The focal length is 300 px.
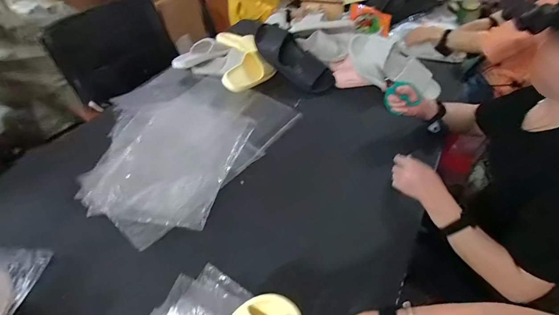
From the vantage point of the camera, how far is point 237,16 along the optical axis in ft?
5.375

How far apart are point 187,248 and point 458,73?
1.361 m

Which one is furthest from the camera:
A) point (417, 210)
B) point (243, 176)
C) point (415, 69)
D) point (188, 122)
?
point (415, 69)

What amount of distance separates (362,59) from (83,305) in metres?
1.001

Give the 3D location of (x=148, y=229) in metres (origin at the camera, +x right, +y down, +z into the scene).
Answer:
(-0.290, 0.158, 0.657)

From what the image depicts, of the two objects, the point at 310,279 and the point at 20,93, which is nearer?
the point at 310,279

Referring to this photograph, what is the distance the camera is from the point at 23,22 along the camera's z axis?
62.14 inches

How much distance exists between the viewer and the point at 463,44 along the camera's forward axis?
51.70 inches

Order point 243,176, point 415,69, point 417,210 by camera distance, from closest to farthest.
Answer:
1. point 417,210
2. point 243,176
3. point 415,69

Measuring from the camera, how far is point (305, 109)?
1065mm

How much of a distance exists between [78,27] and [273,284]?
1191 mm

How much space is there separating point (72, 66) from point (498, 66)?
1.756 m

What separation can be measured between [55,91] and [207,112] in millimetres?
1402

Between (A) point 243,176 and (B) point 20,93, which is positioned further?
(B) point 20,93

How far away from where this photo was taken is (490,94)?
139.3 centimetres

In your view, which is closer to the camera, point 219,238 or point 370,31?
point 219,238

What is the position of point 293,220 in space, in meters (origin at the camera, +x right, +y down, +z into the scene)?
(0.037, 0.172, 0.809)

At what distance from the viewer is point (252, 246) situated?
767 millimetres

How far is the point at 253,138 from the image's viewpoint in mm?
863

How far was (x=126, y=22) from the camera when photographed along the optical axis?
1250 mm

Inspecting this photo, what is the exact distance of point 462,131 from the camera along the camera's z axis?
938 millimetres

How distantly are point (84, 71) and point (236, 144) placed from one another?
853 millimetres

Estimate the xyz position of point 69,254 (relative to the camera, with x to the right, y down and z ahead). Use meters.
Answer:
(-0.424, 0.195, 0.600)
